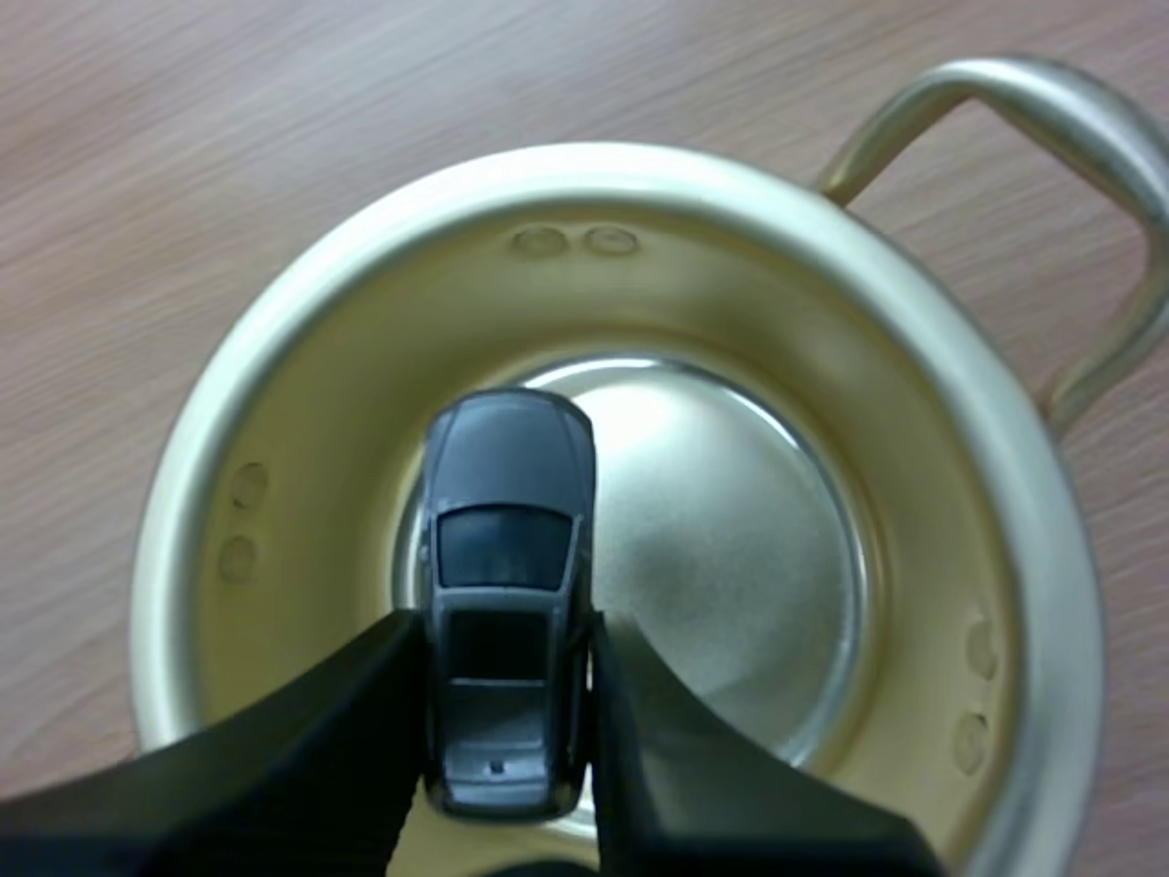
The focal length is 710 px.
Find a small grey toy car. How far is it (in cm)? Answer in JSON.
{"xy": [506, 528], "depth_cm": 10.2}
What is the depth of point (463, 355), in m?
0.17
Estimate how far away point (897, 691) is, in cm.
15.0
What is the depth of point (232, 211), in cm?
22.2
